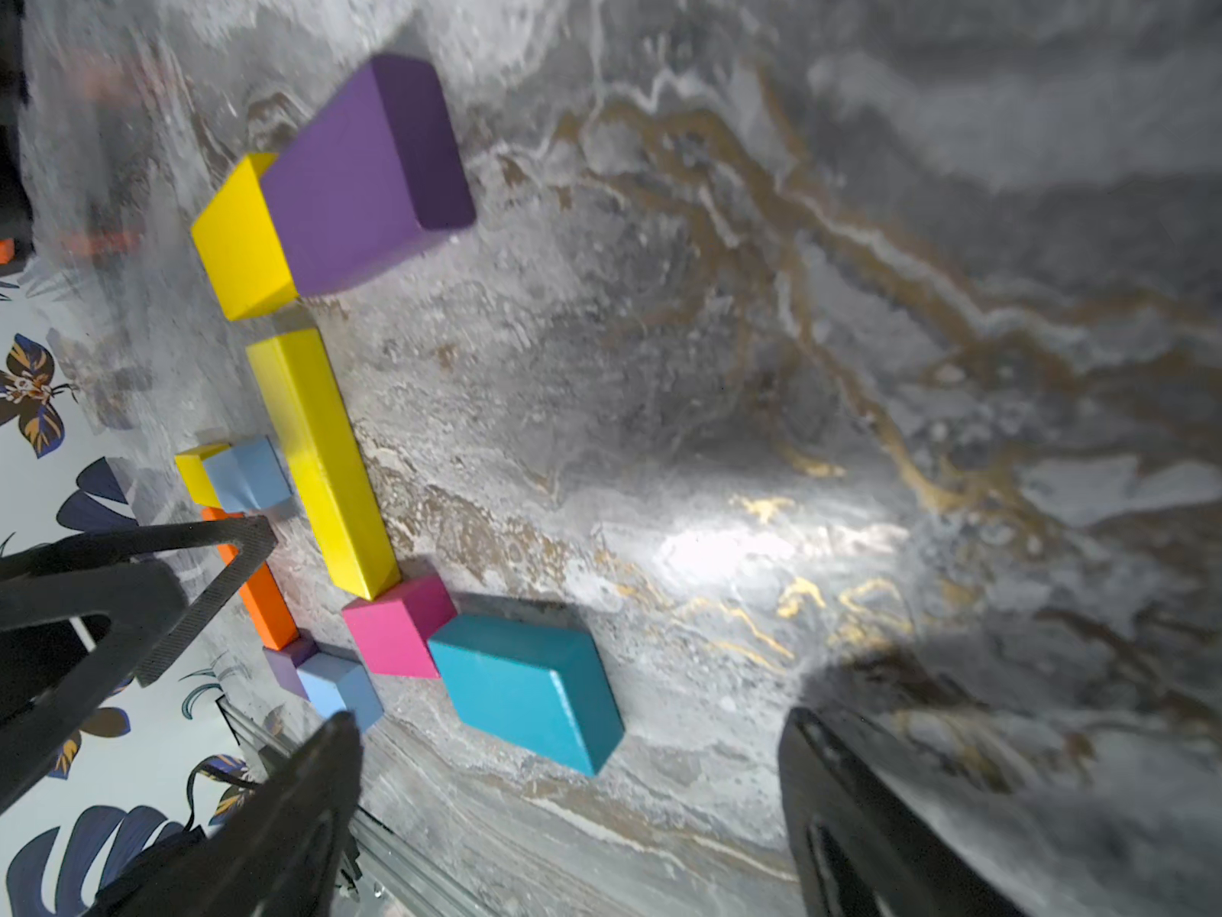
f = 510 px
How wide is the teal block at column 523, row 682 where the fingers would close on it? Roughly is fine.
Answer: 4 cm
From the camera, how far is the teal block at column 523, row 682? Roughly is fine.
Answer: 13 cm
